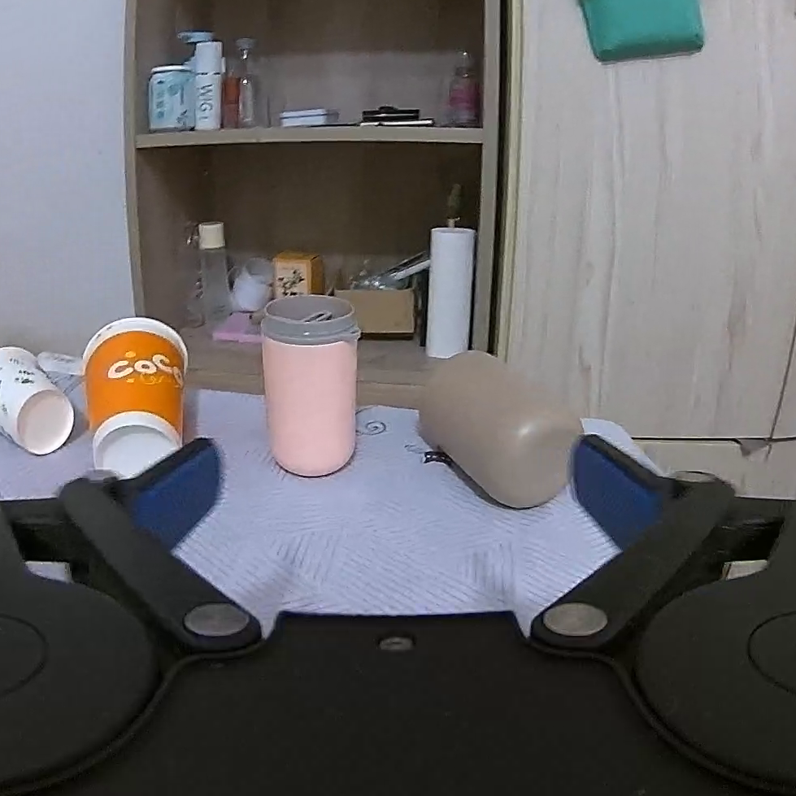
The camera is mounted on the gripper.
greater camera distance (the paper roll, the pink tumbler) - the paper roll
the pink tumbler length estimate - 4.9 in
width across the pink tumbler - 2.4 in
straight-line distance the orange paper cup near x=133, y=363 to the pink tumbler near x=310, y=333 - 5.5 in
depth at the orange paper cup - 16.1 in
